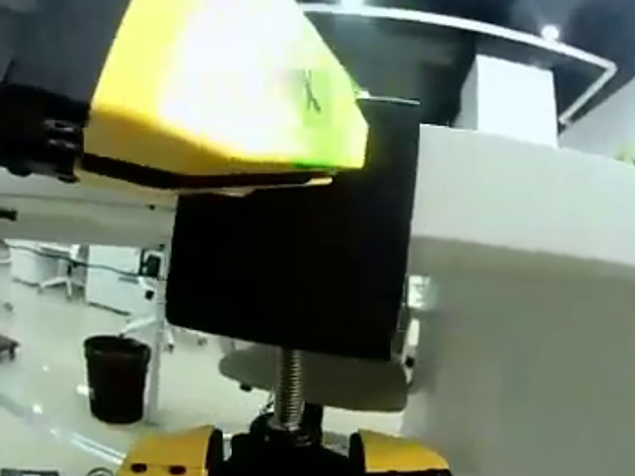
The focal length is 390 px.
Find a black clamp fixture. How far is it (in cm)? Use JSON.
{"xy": [292, 252], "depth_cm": 7.2}
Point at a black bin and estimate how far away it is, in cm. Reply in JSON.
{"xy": [114, 376], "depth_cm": 125.1}
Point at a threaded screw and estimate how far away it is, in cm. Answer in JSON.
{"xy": [289, 385], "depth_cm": 9.3}
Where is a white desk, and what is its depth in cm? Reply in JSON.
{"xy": [566, 219], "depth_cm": 6.6}
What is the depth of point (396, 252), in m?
0.07
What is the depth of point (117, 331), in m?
2.51
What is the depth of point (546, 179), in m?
0.07
